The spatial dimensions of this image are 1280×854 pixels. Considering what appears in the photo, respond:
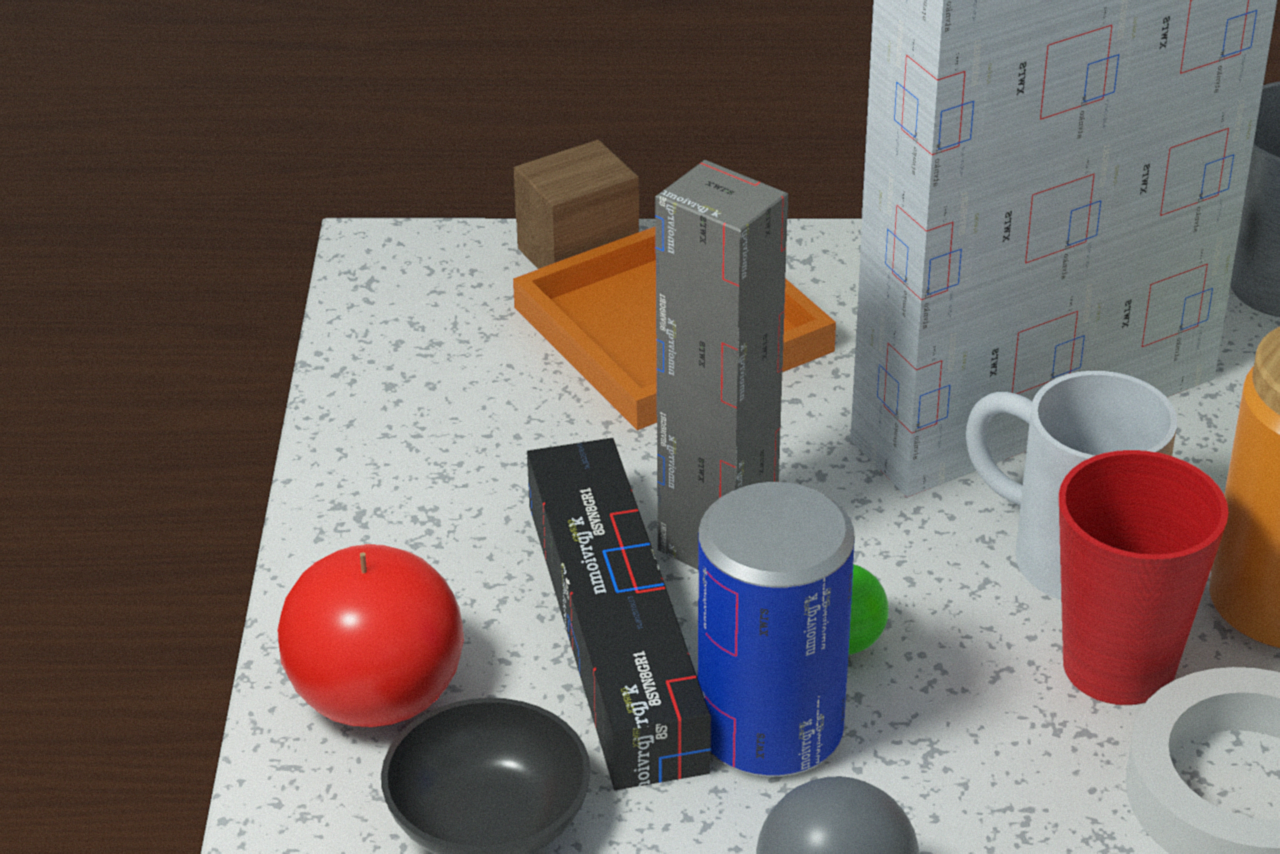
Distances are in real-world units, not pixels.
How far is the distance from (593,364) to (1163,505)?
1.070ft

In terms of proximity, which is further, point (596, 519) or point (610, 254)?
point (610, 254)

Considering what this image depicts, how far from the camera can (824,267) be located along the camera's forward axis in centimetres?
145.8

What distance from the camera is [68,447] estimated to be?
2.410 meters

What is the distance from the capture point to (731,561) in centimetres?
108.7

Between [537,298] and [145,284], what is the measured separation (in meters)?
1.284

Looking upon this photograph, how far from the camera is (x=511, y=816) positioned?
1135 mm

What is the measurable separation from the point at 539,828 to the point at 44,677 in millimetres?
1141

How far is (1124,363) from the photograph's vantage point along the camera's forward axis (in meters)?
1.330

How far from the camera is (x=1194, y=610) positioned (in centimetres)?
116.2

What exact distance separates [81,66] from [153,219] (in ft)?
1.082

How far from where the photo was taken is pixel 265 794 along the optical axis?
1152 mm

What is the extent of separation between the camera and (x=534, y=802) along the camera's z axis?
1.141 metres

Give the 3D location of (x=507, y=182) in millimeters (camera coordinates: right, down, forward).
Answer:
(-139, -257, 2745)

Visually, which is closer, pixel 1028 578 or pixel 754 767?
pixel 754 767

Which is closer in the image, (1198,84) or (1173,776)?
(1173,776)

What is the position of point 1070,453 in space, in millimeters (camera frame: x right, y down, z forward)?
(196, 12, 1191)

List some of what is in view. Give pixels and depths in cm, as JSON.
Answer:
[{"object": "can", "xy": [774, 626], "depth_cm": 109.4}, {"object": "block", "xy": [574, 203], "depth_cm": 141.7}]
